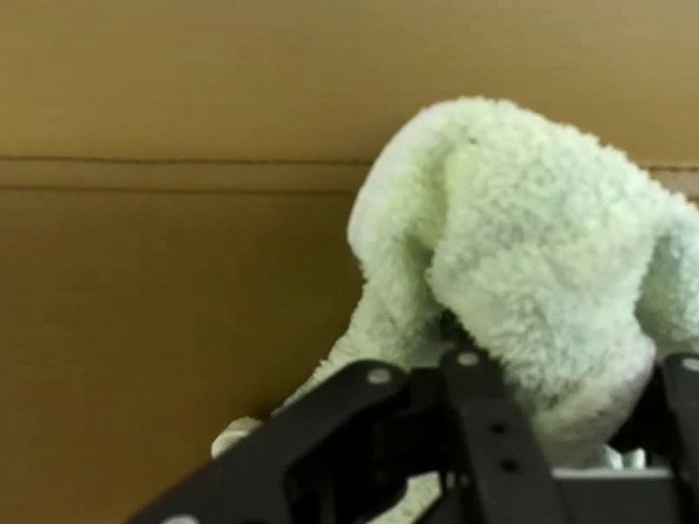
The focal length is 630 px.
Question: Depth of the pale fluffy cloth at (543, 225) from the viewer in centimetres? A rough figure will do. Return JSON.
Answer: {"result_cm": 12}

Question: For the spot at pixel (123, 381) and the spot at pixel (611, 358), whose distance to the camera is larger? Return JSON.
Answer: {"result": "spot at pixel (123, 381)"}

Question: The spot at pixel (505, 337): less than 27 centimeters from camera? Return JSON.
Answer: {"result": true}

